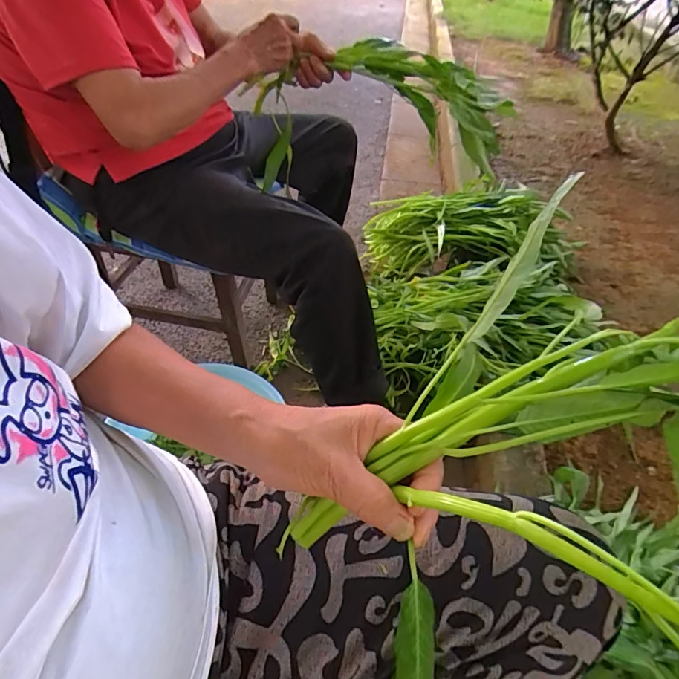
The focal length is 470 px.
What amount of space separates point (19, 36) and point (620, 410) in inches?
31.30

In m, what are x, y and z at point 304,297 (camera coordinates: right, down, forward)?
(-0.055, -0.066, 0.736)

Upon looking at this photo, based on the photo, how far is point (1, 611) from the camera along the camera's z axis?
0.677ft

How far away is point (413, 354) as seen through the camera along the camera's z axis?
1.02m

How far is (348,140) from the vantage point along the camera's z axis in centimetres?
105.6

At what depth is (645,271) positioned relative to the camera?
138.2cm

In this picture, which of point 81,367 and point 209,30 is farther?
point 209,30

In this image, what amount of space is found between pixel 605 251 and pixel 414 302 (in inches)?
29.51

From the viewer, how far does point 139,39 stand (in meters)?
0.66

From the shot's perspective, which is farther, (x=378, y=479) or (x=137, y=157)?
(x=137, y=157)

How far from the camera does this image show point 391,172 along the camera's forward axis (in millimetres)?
1891

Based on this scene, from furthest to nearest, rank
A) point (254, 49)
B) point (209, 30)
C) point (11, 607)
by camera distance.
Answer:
1. point (209, 30)
2. point (254, 49)
3. point (11, 607)

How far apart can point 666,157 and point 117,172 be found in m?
2.12

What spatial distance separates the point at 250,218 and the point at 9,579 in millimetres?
574

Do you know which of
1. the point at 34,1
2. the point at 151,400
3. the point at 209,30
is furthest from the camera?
the point at 209,30

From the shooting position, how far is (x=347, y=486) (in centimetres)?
27.4

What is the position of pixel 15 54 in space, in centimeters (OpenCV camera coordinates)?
(-43.6, -38.4, 63.0)

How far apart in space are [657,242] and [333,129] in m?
1.19

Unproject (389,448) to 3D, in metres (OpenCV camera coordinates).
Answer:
(0.031, 0.067, 0.288)

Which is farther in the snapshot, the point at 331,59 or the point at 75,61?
the point at 331,59

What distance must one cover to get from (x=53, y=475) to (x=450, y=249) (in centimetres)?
115.6

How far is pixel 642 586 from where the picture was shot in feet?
0.61

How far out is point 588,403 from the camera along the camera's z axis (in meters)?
0.27
